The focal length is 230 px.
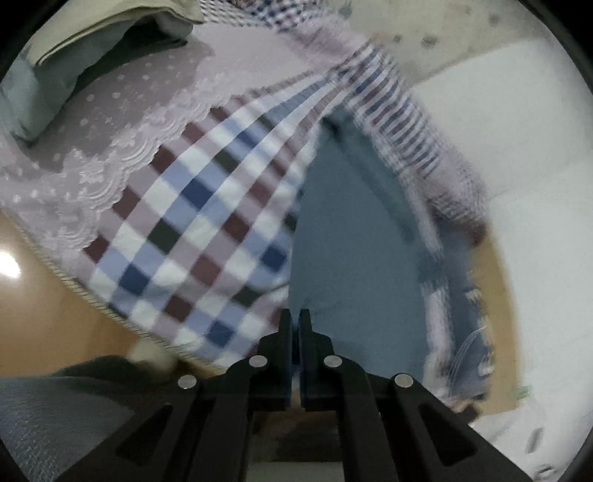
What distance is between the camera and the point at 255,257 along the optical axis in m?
0.214

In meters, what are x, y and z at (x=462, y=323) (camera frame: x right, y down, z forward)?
(0.733, 0.293, 0.750)

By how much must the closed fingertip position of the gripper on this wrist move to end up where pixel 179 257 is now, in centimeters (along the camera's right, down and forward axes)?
(-9.3, -3.4, 3.7)

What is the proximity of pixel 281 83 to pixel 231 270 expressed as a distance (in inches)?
15.87

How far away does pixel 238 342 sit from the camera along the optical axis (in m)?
0.196

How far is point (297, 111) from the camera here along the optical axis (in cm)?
36.4

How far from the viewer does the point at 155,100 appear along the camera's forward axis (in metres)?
0.160

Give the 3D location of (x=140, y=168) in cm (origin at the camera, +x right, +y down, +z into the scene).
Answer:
(-13.0, -7.4, 14.8)

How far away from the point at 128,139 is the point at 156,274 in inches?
4.94

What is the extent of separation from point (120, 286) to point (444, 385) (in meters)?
1.026

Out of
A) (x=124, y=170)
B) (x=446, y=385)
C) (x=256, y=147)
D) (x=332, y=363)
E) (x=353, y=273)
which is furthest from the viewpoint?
(x=446, y=385)

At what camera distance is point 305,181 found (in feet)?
0.973

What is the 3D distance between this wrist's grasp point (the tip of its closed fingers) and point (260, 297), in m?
0.088

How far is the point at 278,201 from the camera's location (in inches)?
9.75

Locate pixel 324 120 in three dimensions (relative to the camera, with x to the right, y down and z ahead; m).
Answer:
(0.067, -0.302, 0.436)

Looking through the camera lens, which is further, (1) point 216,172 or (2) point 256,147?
(2) point 256,147

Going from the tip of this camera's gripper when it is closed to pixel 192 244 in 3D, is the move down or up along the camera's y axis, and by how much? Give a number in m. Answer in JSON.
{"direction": "up", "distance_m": 0.044}

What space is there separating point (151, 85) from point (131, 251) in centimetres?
18.5

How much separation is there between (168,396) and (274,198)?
0.222 meters

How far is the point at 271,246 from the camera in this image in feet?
0.748

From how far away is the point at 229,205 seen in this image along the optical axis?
20.3cm

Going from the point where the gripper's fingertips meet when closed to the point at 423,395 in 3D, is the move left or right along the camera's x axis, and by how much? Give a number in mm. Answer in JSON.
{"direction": "right", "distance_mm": 41}

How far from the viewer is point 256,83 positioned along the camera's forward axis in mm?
297

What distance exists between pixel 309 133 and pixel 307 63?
17.88 inches

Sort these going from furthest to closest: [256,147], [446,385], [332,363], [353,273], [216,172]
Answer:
[446,385]
[353,273]
[256,147]
[216,172]
[332,363]

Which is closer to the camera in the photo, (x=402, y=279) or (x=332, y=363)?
(x=332, y=363)

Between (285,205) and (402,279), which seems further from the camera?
(402,279)
